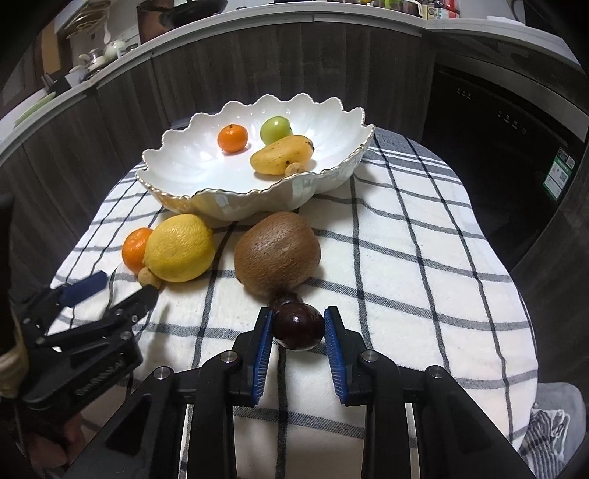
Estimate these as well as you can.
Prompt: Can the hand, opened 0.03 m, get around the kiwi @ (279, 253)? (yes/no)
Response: no

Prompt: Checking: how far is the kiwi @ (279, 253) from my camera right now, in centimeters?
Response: 14

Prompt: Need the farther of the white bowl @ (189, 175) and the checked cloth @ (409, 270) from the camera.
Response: white bowl

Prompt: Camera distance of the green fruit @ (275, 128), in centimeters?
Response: 27

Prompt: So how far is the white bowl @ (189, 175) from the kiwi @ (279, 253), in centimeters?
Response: 22

